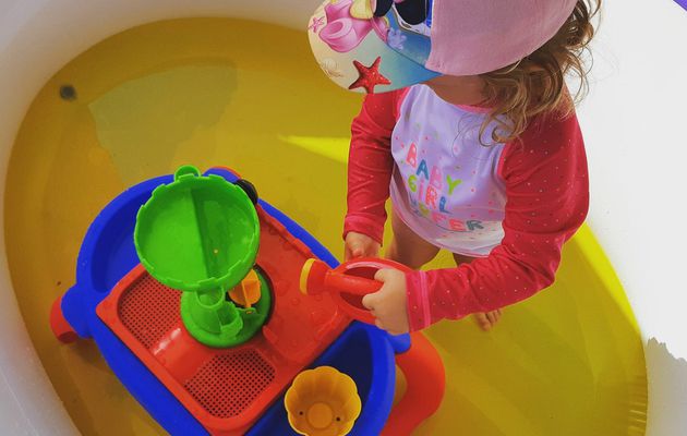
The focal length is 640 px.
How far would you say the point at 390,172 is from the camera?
76cm

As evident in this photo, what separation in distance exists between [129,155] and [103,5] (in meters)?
0.26

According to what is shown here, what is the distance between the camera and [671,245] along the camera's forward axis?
0.89m

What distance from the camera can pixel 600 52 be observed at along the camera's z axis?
3.11 feet

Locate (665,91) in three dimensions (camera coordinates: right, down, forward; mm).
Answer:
(437, -172, 869)

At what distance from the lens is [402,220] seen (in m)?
0.84

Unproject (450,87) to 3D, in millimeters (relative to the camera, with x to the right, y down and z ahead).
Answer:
(90, -109, 533)

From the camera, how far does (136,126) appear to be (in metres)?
1.08

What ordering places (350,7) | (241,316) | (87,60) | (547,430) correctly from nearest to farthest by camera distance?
(350,7)
(241,316)
(547,430)
(87,60)

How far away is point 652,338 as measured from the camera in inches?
36.8

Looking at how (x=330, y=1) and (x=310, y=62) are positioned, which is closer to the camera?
(x=330, y=1)

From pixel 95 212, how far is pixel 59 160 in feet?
0.37

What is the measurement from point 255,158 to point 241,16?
0.29 meters

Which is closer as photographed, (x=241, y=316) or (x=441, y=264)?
(x=241, y=316)

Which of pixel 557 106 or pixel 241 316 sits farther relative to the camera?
pixel 241 316

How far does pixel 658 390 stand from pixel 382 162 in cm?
53

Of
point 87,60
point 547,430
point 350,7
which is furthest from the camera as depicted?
point 87,60

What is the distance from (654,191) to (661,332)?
8.0 inches

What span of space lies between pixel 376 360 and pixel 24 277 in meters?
0.57

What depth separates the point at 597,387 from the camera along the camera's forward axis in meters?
0.95

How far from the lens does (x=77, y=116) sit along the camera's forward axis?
1083 mm

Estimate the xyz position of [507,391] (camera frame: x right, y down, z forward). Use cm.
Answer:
(24, 26, 95)

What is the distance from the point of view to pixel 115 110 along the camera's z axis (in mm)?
1094
